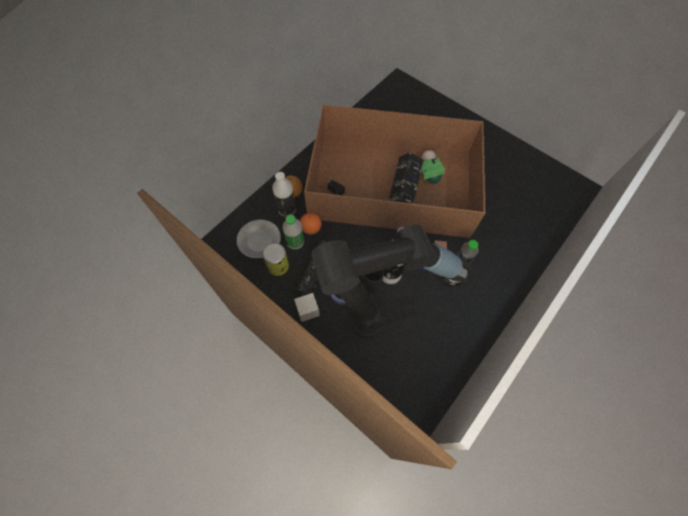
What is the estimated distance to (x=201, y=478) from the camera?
1.77 metres

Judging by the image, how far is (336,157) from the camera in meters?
1.62

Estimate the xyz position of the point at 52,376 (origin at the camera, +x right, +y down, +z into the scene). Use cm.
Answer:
(-140.8, 57.4, 195.1)

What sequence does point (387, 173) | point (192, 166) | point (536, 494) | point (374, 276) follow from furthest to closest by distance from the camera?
point (192, 166)
point (536, 494)
point (387, 173)
point (374, 276)

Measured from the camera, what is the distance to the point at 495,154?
5.375ft

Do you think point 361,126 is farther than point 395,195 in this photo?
Yes

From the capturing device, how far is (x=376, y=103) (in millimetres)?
1753

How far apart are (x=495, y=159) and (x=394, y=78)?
594 millimetres

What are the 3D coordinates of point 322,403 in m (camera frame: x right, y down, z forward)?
(-0.101, 0.689, 1.910)

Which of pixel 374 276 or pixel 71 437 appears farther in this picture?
pixel 71 437

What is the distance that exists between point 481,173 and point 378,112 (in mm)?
441

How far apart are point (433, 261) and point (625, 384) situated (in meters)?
1.60

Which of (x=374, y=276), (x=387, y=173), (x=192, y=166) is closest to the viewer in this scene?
(x=374, y=276)

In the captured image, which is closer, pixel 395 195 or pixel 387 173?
pixel 395 195

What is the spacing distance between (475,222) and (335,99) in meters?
1.75

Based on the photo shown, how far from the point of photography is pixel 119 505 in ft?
5.66

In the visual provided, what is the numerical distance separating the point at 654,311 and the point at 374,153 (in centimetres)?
173.8

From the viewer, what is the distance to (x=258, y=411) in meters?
1.89

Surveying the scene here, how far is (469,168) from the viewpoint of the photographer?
62.55 inches

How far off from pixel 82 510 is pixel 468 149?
221.1 centimetres

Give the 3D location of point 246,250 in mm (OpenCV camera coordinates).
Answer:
(-347, -27, 1427)

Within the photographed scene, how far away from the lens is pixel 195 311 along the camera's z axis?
6.884 ft

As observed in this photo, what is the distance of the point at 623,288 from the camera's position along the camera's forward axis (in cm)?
217.6
